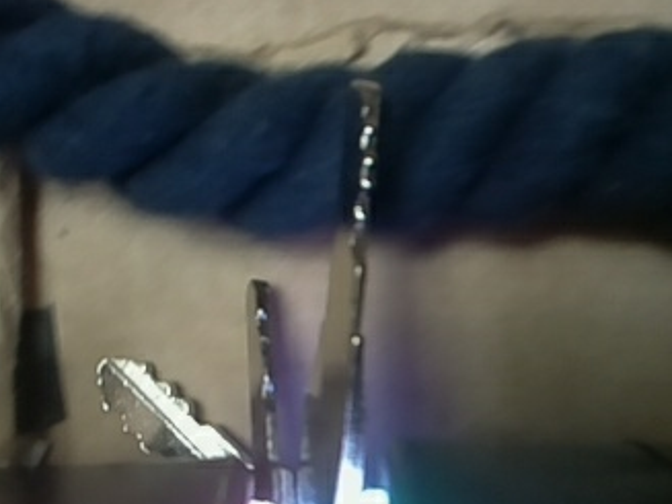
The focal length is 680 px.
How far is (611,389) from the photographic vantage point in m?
0.076

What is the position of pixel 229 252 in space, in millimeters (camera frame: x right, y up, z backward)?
(-12, 0, -76)

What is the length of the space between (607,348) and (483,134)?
28 mm

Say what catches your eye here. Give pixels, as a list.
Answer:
- silver keys [325,377]
- navy rope [286,130]

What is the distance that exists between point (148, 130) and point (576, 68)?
0.045 meters

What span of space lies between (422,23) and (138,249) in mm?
40

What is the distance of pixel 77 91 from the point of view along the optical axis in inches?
2.86

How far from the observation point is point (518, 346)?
7.6cm

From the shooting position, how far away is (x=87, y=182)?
0.074 meters

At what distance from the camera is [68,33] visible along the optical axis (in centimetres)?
7.2

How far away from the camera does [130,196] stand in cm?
7.5

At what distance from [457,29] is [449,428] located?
0.142 feet

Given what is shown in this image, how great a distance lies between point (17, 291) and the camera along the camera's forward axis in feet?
0.252

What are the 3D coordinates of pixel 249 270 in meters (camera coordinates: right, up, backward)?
(-0.010, -0.002, -0.076)

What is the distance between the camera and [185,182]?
7.2 centimetres
